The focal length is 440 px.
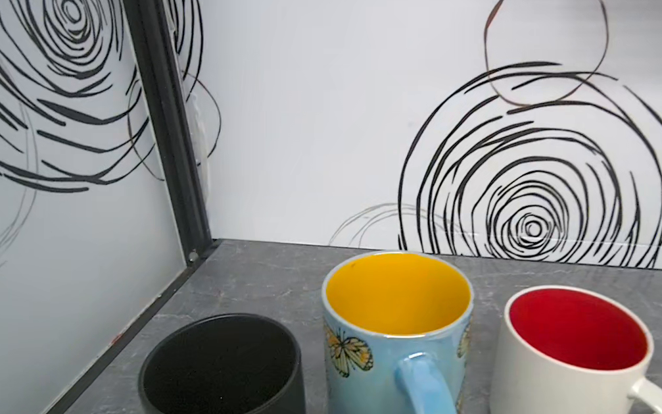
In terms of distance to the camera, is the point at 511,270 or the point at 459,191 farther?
the point at 459,191

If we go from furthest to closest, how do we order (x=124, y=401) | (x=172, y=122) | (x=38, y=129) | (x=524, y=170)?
1. (x=172, y=122)
2. (x=524, y=170)
3. (x=38, y=129)
4. (x=124, y=401)

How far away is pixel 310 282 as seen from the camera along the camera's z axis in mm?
473

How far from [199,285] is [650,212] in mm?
516

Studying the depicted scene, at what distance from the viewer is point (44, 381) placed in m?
0.390

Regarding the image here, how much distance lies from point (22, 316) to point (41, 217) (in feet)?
0.265

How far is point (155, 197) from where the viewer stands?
55.4 cm

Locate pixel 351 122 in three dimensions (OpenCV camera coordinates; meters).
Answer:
(0.027, -0.090, 0.549)

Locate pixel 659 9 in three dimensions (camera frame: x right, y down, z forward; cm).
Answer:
(32.1, -17.6, 43.8)

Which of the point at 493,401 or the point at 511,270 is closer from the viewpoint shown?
the point at 493,401

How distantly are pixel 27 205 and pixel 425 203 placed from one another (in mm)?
404

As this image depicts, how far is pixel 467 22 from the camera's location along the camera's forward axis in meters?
0.486

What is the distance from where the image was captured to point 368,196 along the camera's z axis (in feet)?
1.864

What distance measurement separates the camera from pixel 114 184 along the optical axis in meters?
0.490

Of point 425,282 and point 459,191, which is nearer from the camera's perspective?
point 425,282

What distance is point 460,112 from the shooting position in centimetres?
51.5

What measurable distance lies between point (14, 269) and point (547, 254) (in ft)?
1.798

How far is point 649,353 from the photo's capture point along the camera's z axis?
22.7cm

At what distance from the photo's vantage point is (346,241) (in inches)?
23.19

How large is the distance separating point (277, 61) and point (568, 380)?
44.9 centimetres

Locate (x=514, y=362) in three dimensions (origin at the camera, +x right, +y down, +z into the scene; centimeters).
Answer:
(11.1, 8.8, 24.8)

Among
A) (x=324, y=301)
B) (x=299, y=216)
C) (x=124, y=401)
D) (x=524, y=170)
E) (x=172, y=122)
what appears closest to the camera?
(x=324, y=301)

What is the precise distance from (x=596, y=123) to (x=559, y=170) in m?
0.058
